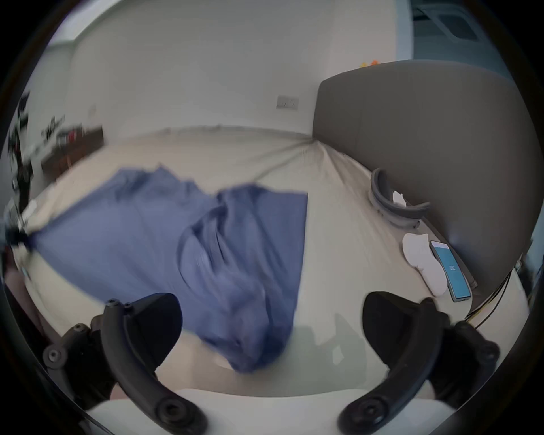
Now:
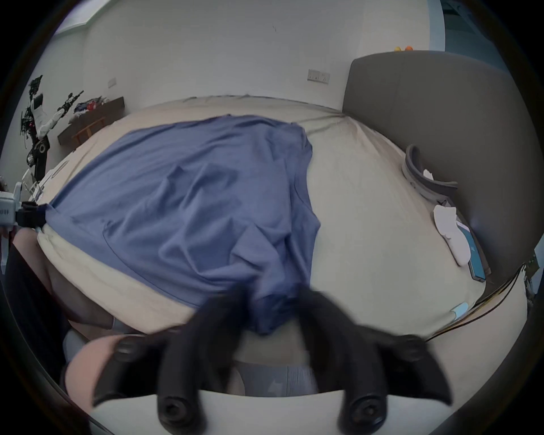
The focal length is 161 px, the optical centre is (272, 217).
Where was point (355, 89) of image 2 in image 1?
[323, 112]
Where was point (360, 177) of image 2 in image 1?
[316, 218]
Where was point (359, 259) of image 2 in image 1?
[301, 321]
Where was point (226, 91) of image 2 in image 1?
[199, 122]
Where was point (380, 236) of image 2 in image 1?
[330, 290]
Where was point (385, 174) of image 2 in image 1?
[347, 208]
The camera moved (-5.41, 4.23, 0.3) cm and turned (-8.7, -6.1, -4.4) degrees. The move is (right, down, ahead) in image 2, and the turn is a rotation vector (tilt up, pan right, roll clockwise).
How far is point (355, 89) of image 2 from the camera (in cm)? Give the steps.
Same point in image 1: (323, 112)
Lens distortion: too large to triangulate
Depth by eye: about 78.8 cm
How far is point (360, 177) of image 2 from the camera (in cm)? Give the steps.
Same point in image 1: (316, 218)
Lens distortion: too large to triangulate
Depth by eye: about 26.4 cm
